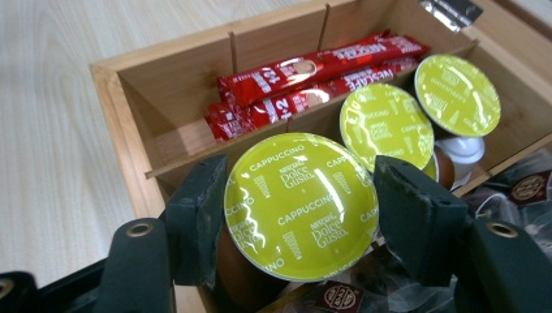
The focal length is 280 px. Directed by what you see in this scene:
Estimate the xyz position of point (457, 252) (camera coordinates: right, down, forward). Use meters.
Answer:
(0.044, 0.023, 0.067)

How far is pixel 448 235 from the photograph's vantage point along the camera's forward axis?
0.222 feet

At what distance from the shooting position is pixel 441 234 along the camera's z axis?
67 millimetres

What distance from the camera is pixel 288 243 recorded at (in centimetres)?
7.4

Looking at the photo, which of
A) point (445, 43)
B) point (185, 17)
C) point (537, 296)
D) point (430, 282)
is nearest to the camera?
point (537, 296)

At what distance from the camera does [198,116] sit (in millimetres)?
214

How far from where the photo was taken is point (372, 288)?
0.14 m

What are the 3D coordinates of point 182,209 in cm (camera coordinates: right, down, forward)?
(-2.2, 1.2, 6.6)

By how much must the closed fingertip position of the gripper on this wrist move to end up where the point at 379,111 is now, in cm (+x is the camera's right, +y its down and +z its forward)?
(4.6, -3.0, 3.5)

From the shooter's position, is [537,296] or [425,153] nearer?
[537,296]

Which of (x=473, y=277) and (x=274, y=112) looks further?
(x=274, y=112)

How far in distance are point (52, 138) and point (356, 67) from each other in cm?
22.9

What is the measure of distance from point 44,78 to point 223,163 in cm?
24.4

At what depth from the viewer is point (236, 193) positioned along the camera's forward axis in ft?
0.28

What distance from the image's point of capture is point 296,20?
0.18m

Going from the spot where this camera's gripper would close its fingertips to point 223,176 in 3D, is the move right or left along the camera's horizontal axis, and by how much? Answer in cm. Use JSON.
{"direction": "left", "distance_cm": 2.5}

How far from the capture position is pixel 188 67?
0.563 ft

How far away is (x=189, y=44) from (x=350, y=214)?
0.14 metres

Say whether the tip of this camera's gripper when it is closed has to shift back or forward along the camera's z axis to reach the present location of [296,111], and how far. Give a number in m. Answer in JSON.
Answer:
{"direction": "forward", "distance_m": 0.062}

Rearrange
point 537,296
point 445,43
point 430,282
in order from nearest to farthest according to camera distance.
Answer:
point 537,296, point 430,282, point 445,43

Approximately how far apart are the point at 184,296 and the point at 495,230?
8.7cm

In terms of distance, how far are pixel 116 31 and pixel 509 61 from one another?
0.32m

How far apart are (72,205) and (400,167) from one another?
20.5 centimetres

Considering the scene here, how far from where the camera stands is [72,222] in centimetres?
18.4

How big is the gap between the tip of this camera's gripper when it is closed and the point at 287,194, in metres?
0.03

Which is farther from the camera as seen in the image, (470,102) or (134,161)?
(470,102)

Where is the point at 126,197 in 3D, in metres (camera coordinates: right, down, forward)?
(-0.102, 0.029, 0.194)
